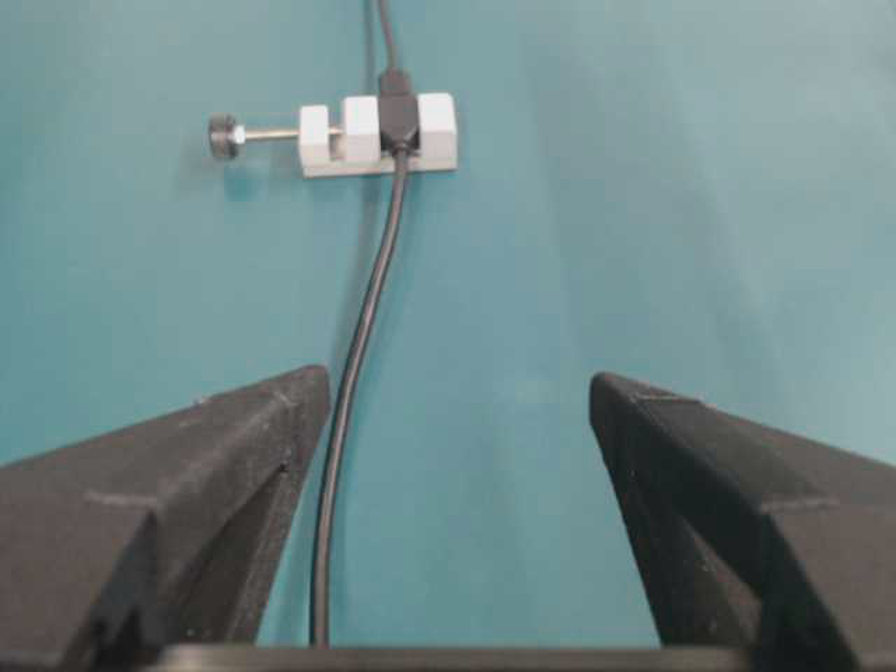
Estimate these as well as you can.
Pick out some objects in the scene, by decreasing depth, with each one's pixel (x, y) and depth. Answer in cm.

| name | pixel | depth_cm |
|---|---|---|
| white clamp | [353, 147] | 36.5 |
| black cable | [319, 601] | 25.9 |

